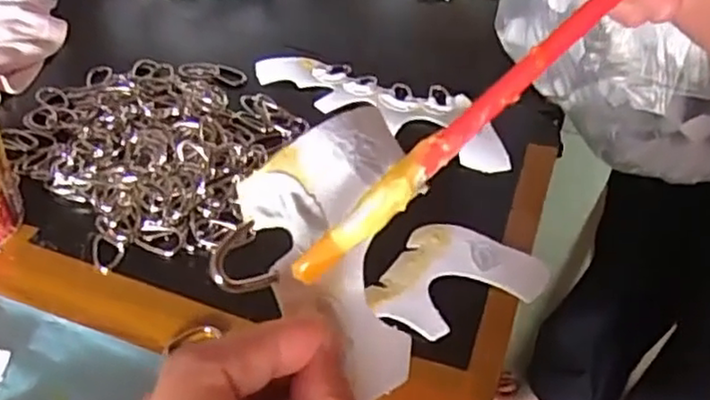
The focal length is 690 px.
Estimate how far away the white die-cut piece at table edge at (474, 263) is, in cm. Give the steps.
Edge pixels: (408, 239), (537, 297)
True span ≈ 9.0 cm
Span in the image = √((537 − 408)² + (297 − 239)²) = 141 px
Depth = focal length × true span / span in the image = 690 × 9.0 / 141 = 44.0 cm
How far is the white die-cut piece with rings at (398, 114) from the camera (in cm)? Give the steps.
Edge pixels: (256, 61), (510, 158)
True span ≈ 22.9 cm
Span in the image = √((510 − 256)² + (158 − 61)²) = 272 px
Depth = focal length × true span / span in the image = 690 × 22.9 / 272 = 58.1 cm
